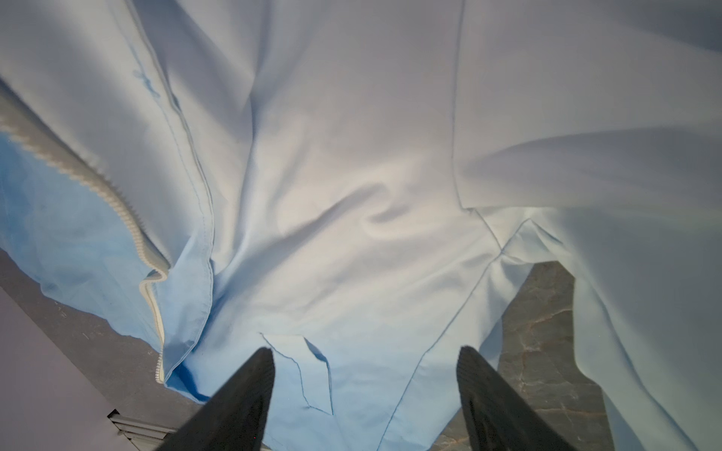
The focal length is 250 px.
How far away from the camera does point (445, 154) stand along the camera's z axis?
0.104 m

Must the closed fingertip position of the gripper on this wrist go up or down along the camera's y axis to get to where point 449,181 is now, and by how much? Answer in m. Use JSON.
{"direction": "up", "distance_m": 0.065}

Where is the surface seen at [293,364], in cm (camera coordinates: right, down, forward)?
(-7.2, 13.8, 25.3)

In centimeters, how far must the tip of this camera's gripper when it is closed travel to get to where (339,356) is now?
15.4

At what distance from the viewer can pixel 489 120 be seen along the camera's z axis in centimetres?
9.4

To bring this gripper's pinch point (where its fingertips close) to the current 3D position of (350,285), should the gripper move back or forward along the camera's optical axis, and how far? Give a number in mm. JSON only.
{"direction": "forward", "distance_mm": 67}

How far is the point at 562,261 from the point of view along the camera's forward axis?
0.122m

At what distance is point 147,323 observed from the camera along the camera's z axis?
0.315 m

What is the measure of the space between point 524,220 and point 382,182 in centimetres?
7.2

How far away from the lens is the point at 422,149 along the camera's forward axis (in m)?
0.107

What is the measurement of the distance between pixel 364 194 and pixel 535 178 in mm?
72

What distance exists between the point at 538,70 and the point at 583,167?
0.113 ft

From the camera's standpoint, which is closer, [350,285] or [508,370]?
[350,285]

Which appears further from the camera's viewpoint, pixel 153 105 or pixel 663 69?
pixel 153 105

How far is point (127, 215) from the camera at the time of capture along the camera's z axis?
0.373 ft

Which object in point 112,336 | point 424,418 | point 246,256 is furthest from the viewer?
point 112,336

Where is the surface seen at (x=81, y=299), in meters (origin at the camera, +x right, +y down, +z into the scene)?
(-0.360, 0.097, 0.321)

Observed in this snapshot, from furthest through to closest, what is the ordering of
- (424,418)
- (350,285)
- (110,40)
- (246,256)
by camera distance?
(424,418)
(246,256)
(350,285)
(110,40)

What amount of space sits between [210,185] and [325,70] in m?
0.088

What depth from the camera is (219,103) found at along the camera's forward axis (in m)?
0.110

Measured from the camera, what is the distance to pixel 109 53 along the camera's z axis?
0.268ft

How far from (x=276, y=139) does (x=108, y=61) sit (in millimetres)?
62

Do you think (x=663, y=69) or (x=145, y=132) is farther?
(x=145, y=132)

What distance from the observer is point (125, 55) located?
0.083 metres

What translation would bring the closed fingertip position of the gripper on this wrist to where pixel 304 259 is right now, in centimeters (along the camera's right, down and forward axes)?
(-3.7, -2.6, 6.5)

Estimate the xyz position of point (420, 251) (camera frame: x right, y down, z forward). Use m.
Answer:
(0.031, 0.018, 0.140)

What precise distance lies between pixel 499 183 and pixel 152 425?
0.775 meters
